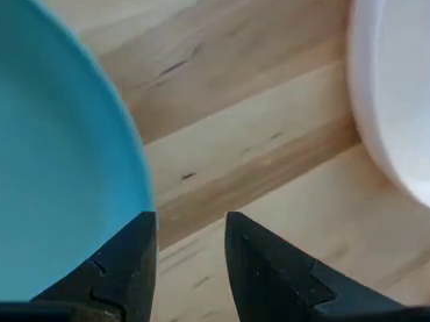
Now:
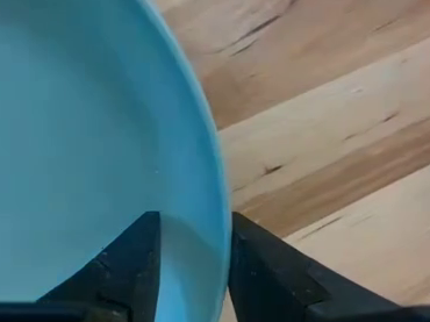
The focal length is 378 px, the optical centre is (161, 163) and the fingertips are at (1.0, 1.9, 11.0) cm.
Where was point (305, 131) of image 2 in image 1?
[211, 146]
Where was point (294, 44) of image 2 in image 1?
[200, 80]
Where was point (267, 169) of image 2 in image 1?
[184, 175]
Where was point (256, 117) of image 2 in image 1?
[173, 135]
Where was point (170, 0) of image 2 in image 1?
[103, 47]
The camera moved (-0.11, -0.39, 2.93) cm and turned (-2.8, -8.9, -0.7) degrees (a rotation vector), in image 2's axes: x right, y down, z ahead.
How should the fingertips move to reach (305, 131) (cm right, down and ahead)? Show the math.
Same point in image 1: (211, 146)
Lens distortion: small
Corrected for the turn = (211, 146) rotated by (2.8, 8.9, 0.7) degrees = (273, 128)
Shift in x = 273 - 305 = -32 px
Pixels from centre = 273 - 161 = 112 px
Depth = (focal length * move right - pixels from centre * move ahead) / shift = (378 * (-0.11) - 112 * 2.93) / (-32) = (-41.58 - 328.16) / (-32) = -369.74 / (-32) = 11.6 cm
Right of the camera = (x - centre x) * depth / focal length = (305 - 161) * 11.6 / 378 = 4.4 cm
Down from the camera = (y - centre y) * depth / focal length = (131 - 163) * 11.6 / 378 = -1.0 cm
From the fingertips = (right, down, depth) - fingertips = (4.4, -1.0, 11.6) - (1.0, 1.9, 11.0) = (3.4, -2.9, 0.6) cm
Is that point where the fingertips would close? no
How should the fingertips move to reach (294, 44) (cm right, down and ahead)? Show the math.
Same point in image 1: (200, 80)
Lens distortion: small
Corrected for the turn = (200, 80) rotated by (2.8, 8.9, 0.7) degrees = (263, 59)
Shift in x = 263 - 294 = -31 px
Pixels from centre = 263 - 161 = 102 px
Depth = (focal length * move right - pixels from centre * move ahead) / shift = (378 * (-0.11) - 102 * 2.93) / (-31) = (-41.58 - 298.86) / (-31) = -340.44 / (-31) = 11.0 cm
Right of the camera = (x - centre x) * depth / focal length = (294 - 161) * 11.0 / 378 = 3.9 cm
Down from the camera = (y - centre y) * depth / focal length = (44 - 163) * 11.0 / 378 = -3.5 cm
From the fingertips = (right, down, depth) - fingertips = (3.9, -3.5, 11.0) - (1.0, 1.9, 11.0) = (2.9, -5.4, 0.0) cm
Is that point where the fingertips would close? no
